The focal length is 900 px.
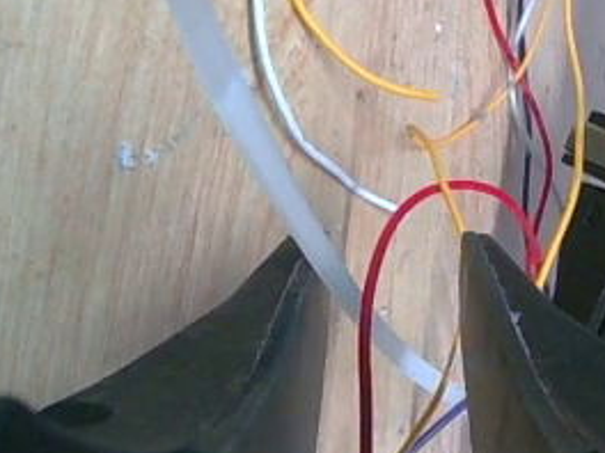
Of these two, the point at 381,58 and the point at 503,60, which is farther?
the point at 503,60

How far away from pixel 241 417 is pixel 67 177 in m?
0.076

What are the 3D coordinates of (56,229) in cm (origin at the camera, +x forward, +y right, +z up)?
(14.5, -3.7, 0.0)

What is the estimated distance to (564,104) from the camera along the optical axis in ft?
0.962

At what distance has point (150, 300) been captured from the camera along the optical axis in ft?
0.527

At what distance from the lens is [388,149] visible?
0.214 metres

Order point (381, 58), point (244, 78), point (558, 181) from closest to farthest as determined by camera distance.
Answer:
point (244, 78)
point (381, 58)
point (558, 181)

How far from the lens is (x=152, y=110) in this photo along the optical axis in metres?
0.157

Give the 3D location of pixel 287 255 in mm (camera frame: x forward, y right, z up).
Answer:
(130, -2, -4)

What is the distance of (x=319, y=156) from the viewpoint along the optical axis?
0.190 metres

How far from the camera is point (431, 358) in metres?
0.237

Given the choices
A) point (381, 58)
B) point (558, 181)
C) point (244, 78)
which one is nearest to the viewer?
point (244, 78)

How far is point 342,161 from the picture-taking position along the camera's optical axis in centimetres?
20.0

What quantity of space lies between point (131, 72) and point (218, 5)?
24 mm

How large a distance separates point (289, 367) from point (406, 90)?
0.333 feet

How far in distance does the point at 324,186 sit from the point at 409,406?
0.222ft

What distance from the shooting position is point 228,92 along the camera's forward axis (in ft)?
0.552

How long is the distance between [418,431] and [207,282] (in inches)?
3.19

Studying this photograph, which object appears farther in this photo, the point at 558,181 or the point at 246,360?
the point at 558,181

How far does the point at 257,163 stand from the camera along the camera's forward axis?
0.172 meters

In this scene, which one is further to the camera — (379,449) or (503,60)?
(503,60)

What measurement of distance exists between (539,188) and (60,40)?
0.180 meters

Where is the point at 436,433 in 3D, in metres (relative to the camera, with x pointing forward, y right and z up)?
(0.243, 0.036, -0.055)
